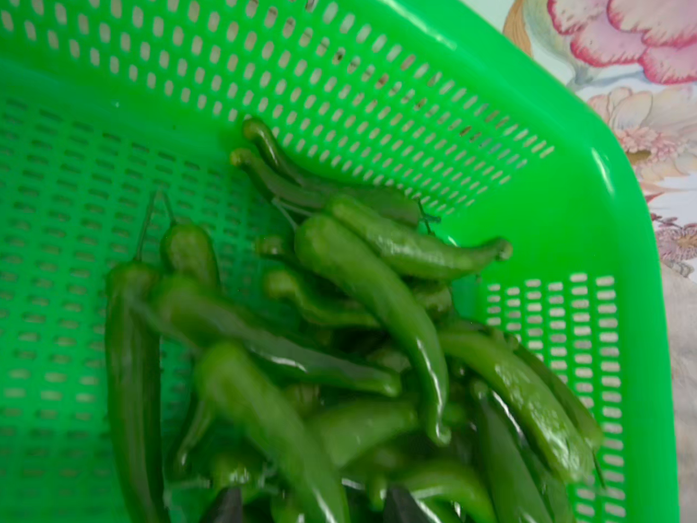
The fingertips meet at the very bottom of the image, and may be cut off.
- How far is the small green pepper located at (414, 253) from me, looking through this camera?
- approximately 0.160 m
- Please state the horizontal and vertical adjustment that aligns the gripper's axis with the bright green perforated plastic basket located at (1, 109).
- left by 0.124 m, up by 0.086 m
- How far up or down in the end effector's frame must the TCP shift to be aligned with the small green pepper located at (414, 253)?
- up by 0.033 m
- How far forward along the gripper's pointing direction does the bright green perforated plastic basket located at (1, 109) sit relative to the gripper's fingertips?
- approximately 0.099 m
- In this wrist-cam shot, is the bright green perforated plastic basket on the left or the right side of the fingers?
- left
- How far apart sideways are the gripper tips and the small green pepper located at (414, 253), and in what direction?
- right by 0.043 m
